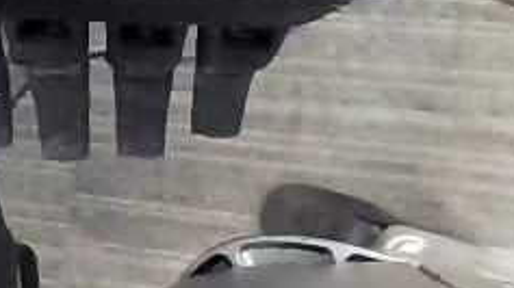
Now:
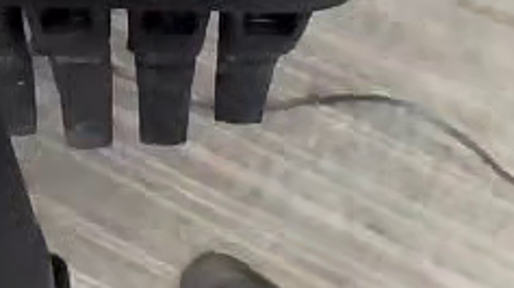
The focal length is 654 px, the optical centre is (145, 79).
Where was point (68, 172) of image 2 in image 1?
[124, 166]
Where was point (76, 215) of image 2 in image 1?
[146, 202]
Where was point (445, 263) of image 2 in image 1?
[503, 112]
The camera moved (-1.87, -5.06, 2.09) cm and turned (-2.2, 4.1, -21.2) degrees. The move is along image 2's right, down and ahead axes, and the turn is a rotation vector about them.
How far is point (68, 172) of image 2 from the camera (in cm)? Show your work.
Same point in image 1: (124, 166)
Lens distortion: small
Without the rotation = (124, 166) rotated by (2.2, -4.1, 21.2) degrees = (53, 120)
Shift in y = 120 − 172 = -52 px
Pixels from centre = 120 − 79 = 41 px
Depth = (focal length × move down − pixels from centre × move ahead) / shift = (654 × (-5.06) − 41 × 2.09) / (-52) = (-3309.24 − 85.69) / (-52) = -3394.93 / (-52) = 65.3 cm
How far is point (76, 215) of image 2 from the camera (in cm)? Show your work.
Same point in image 1: (146, 202)
Lens distortion: small
Without the rotation = (146, 202) rotated by (2.2, -4.1, 21.2) degrees = (60, 161)
Shift in y = 161 − 215 = -54 px
Pixels from centre = 161 − 79 = 82 px
Depth = (focal length × move down − pixels from centre × move ahead) / shift = (654 × (-5.06) − 82 × 2.09) / (-54) = (-3309.24 − 171.38) / (-54) = -3480.62 / (-54) = 64.5 cm
